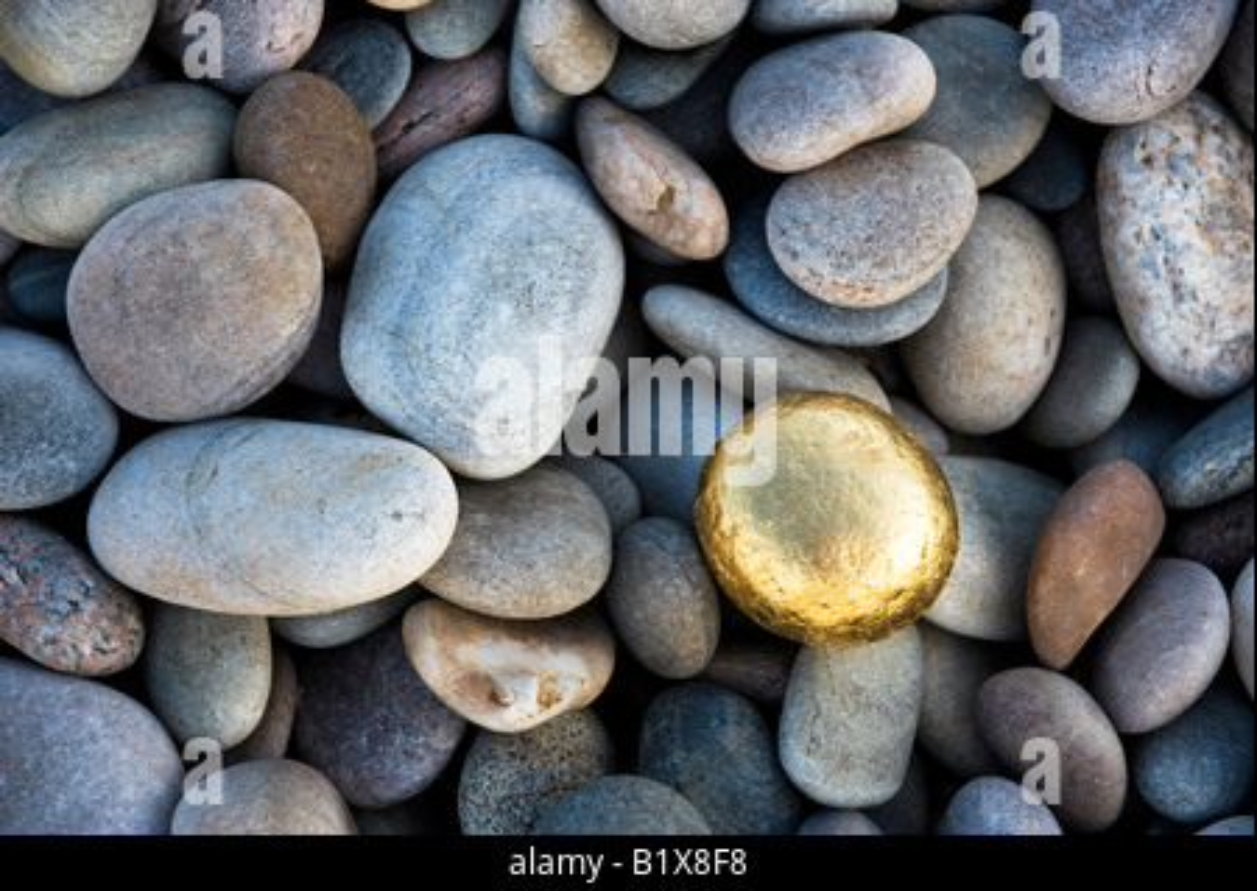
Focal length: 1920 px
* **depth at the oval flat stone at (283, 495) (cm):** 43
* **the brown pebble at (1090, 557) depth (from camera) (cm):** 46
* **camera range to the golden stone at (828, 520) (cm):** 42
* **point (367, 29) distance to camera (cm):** 49
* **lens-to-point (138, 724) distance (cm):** 44
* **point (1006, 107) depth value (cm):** 49
